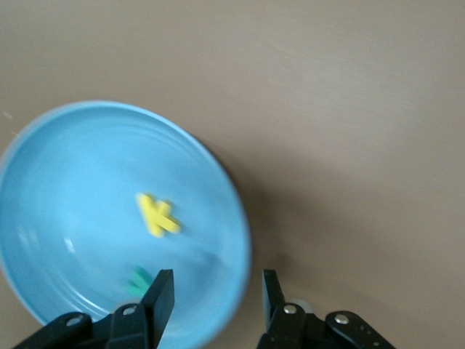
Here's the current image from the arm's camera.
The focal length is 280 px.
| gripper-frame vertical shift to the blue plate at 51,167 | up 65 millimetres |
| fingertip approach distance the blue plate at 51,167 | 56 millimetres |
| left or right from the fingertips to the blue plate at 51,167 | left |
